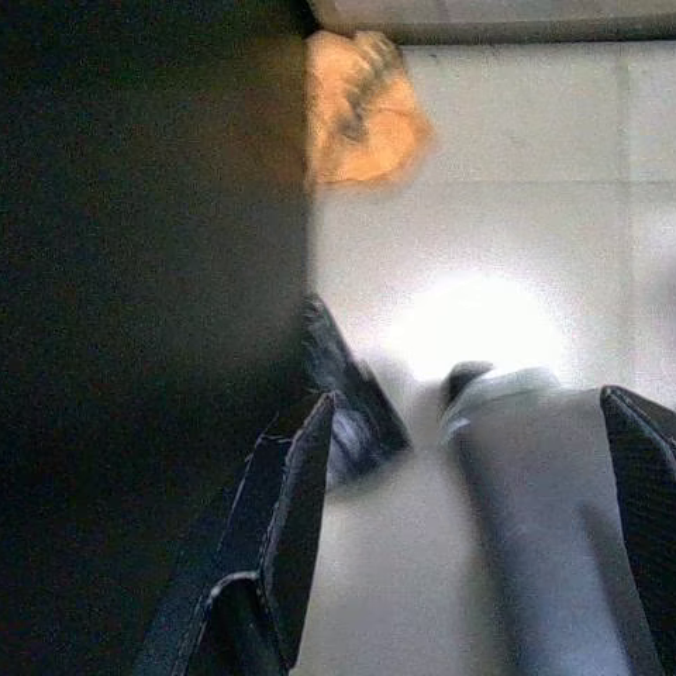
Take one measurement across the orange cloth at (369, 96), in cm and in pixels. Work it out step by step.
Physical size ≈ 15.1 cm
Endpoints: (369, 33), (369, 180)
Apparent size = 180 - 33 = 147 px
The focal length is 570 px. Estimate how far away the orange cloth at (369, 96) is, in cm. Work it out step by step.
Depth = focal length * physical size / apparent size = 570 * 15.1 / 147 = 58.6 cm
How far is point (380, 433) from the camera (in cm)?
60.1
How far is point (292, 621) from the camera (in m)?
0.082
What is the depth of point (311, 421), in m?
0.098
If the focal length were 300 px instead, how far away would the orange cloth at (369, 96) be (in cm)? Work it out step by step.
Depth = focal length * physical size / apparent size = 300 * 15.1 / 147 = 30.8 cm
